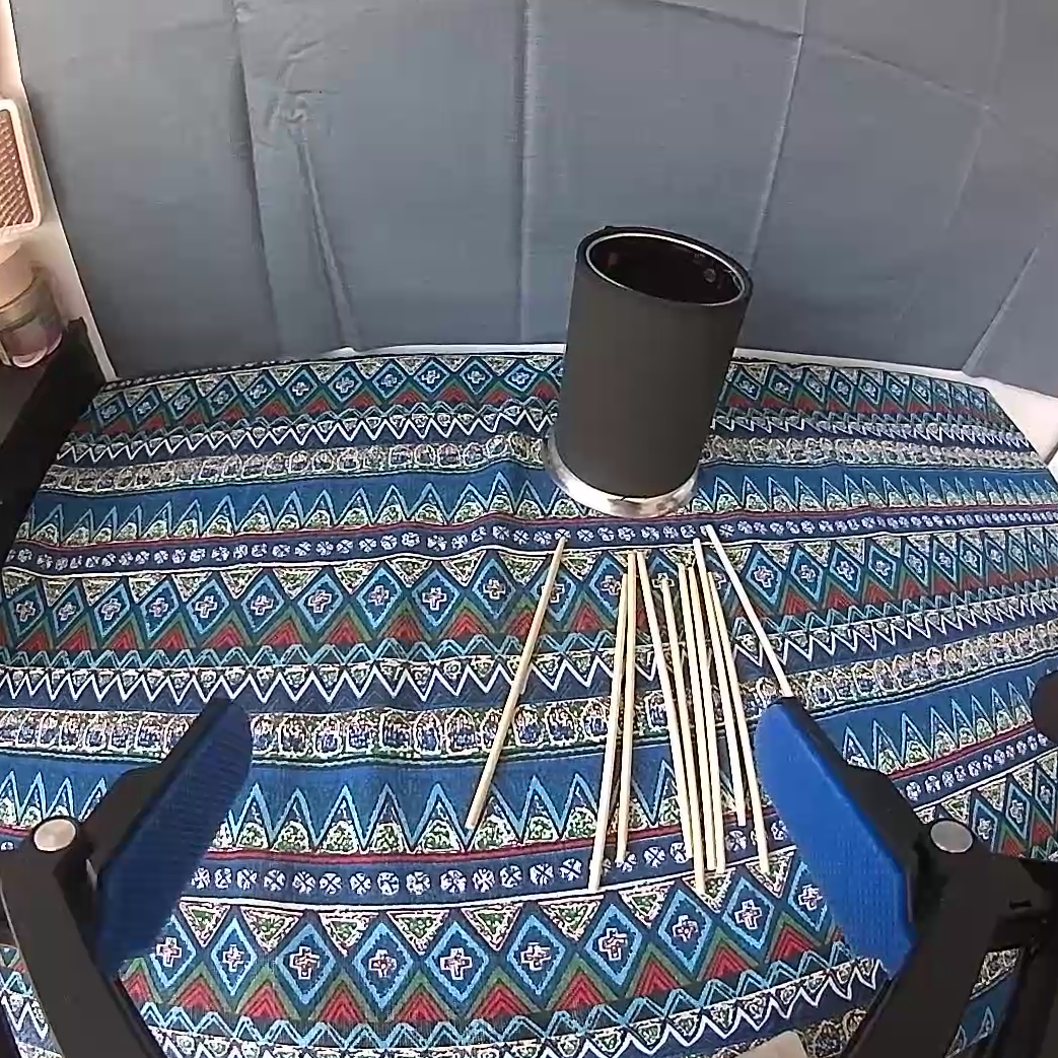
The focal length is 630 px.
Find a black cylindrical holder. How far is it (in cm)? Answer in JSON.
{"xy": [650, 376], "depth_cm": 34.8}
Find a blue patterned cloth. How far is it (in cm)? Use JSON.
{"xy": [300, 579], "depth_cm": 38.2}
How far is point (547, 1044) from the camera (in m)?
0.22
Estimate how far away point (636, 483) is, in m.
0.42
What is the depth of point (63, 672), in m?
0.32
